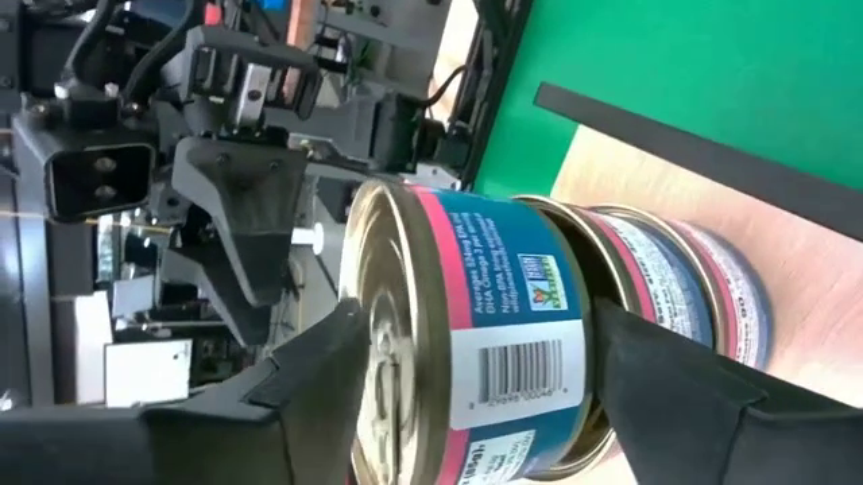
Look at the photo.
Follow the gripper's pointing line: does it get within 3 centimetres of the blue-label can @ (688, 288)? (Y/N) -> N
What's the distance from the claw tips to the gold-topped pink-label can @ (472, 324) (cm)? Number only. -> 2.1
